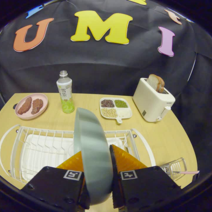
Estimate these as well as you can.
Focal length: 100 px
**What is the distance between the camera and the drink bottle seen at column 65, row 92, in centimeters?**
35.7

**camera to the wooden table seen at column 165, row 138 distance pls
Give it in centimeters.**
36.3

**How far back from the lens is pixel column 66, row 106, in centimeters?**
40.2

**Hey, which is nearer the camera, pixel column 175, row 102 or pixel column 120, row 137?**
pixel column 120, row 137

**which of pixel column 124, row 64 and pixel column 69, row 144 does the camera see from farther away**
pixel column 124, row 64

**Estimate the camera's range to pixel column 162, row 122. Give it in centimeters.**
45.2

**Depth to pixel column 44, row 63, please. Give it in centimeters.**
43.9

